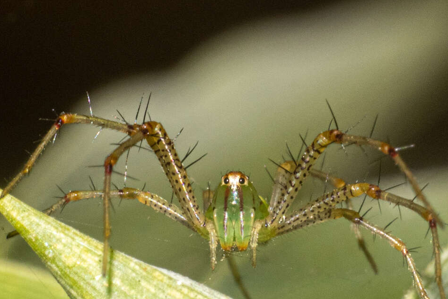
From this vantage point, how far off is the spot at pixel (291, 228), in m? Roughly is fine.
roughly 0.03m

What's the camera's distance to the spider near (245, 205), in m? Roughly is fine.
roughly 0.03m

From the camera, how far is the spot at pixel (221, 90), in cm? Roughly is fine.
roughly 3cm

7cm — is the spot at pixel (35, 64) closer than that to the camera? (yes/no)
yes

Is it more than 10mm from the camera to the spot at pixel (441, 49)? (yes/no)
yes

